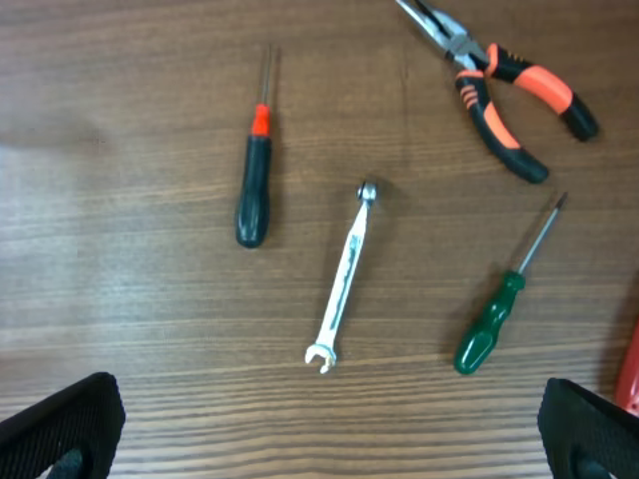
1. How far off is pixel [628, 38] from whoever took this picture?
Looking through the camera, pixel [628, 38] is about 29.8 centimeters away.
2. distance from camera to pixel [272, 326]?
The photo places pixel [272, 326] at a depth of 29.7 centimeters.
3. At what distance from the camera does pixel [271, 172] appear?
The camera sees pixel [271, 172] at a depth of 30.8 centimeters.
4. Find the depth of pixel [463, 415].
The camera sees pixel [463, 415] at a depth of 28.1 centimeters.
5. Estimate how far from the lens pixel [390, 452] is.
From the look of it, pixel [390, 452] is 28.3 centimeters from the camera.
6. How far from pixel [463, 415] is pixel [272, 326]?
Measured point to point, pixel [272, 326] and pixel [463, 415] are 13.9 centimeters apart.
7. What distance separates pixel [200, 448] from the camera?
The camera's distance to pixel [200, 448] comes out to 29.2 centimeters.
